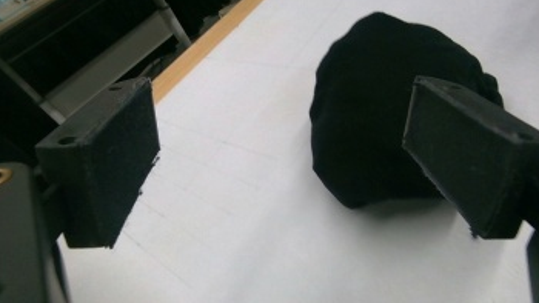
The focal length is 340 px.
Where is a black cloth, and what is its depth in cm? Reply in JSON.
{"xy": [390, 49], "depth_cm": 21.9}
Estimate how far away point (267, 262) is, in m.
0.232
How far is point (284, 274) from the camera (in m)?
0.221
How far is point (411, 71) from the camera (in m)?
0.205
